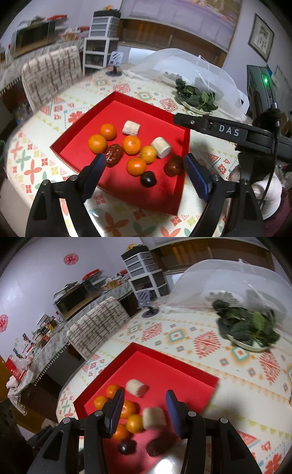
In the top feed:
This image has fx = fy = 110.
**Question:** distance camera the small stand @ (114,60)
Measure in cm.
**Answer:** Around 43.5 centimeters.

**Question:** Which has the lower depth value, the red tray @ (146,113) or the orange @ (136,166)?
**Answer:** The orange, by the look of it.

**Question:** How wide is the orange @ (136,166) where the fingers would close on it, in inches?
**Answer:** I'd put it at 1.3 inches.

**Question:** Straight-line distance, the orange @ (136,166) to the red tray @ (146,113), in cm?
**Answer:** Roughly 17.6 centimeters.

